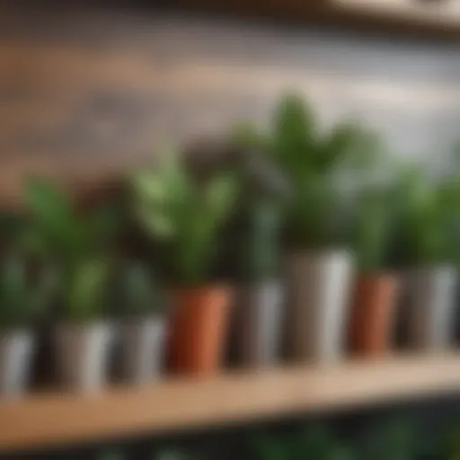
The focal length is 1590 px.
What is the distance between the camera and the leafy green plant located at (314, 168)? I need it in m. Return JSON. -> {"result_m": 1.94}
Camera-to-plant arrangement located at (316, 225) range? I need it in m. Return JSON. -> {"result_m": 1.93}
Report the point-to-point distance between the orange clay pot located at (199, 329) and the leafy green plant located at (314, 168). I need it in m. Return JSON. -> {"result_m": 0.25}
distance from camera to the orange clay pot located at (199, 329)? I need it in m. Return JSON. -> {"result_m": 1.84}
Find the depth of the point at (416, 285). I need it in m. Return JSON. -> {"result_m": 2.02}
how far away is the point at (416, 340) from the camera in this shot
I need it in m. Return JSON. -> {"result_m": 2.03}
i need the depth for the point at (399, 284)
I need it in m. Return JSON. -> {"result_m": 2.02}
